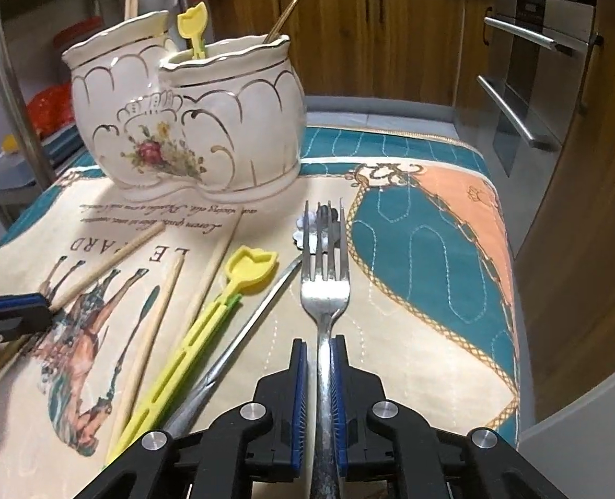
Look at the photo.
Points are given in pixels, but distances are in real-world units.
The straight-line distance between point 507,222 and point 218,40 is 1.6 m.
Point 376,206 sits 0.2 m from the camera.
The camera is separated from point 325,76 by 1.4 m.
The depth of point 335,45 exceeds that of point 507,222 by 0.6 m.
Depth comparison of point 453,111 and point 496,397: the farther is point 453,111.
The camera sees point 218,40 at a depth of 1.4 m.
